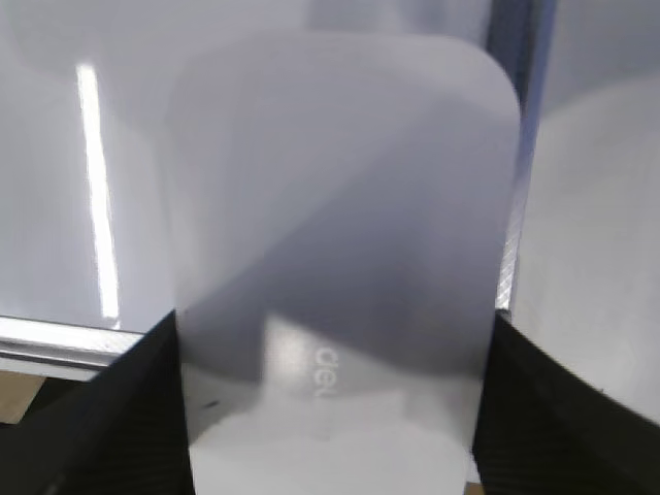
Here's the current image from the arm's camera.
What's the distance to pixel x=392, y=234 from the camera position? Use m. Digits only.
0.090
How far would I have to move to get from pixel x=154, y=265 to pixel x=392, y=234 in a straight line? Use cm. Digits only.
14.9
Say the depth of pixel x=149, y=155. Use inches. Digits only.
7.7
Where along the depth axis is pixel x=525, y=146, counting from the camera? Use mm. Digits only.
173
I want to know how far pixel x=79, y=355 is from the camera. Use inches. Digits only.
8.6
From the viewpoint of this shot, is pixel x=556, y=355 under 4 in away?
Nope.
